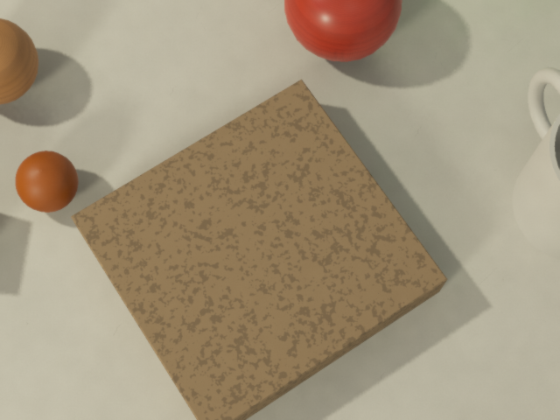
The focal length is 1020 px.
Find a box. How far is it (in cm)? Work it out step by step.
Position in the image: (258, 255)
Endpoints: (141, 328), (376, 182)
Size in pixels = √((376 − 141)² + (328 − 182)²) = 277 px
Actual size ≈ 17.2 cm
Depth = focal length × actual size ÷ size in pixels = 1020 × 17.2 ÷ 277 = 63.3 cm
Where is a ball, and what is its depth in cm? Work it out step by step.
Position in the image: (46, 181)
Endpoints: (24, 159), (68, 203)
Size in pixels = √((68 − 24)² + (203 − 159)²) = 62 px
Actual size ≈ 3.9 cm
Depth = focal length × actual size ÷ size in pixels = 1020 × 3.9 ÷ 62 = 64.2 cm
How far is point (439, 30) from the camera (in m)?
0.714
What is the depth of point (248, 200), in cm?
63.7
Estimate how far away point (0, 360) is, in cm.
63.8
